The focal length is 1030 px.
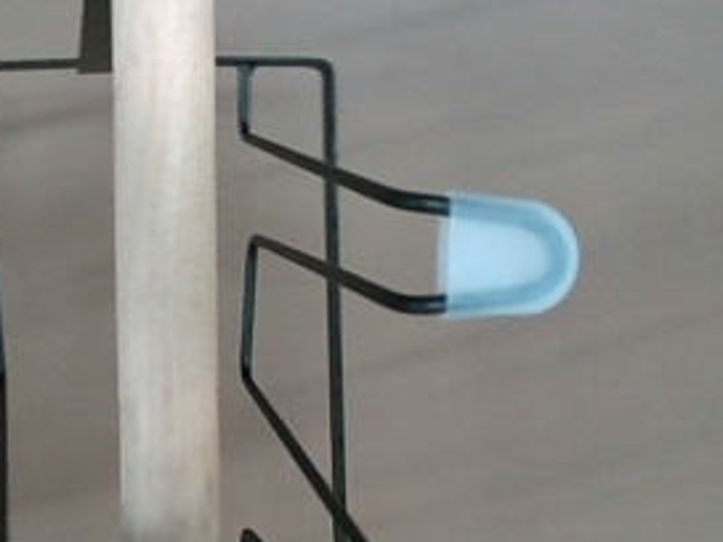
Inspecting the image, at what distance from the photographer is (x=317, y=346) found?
42.4 cm

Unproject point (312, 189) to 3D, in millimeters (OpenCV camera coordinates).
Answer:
(-20, -32, 408)

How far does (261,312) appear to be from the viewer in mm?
417

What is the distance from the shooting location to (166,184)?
0.432 feet

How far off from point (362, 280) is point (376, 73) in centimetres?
8.2

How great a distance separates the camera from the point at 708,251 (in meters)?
0.445

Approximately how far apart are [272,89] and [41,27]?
0.298 ft

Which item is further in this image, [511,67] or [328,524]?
[328,524]

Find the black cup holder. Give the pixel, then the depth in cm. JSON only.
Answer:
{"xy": [336, 341], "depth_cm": 42.5}

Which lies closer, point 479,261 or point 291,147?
point 479,261

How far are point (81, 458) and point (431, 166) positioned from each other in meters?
0.186

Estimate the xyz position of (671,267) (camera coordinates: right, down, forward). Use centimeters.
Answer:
(12.7, -0.2, 44.3)

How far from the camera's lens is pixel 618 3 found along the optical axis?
16.20 inches

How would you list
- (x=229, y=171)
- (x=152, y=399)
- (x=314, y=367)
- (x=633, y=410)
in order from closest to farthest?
(x=152, y=399) → (x=229, y=171) → (x=314, y=367) → (x=633, y=410)

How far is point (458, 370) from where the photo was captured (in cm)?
43.8

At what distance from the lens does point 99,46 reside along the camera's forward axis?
0.895ft

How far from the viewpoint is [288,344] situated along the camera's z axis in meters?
0.422

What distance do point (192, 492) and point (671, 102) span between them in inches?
13.31
